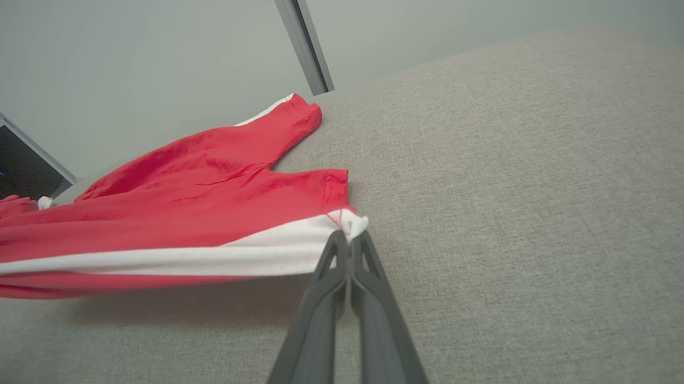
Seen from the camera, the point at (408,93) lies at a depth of 13.6 inches.
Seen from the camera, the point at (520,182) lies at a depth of 7.7 inches.
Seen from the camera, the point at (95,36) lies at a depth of 27.6 inches.
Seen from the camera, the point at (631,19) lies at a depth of 24.1 inches.
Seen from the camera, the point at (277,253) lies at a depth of 4.7 inches.
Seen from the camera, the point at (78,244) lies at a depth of 6.8 inches.
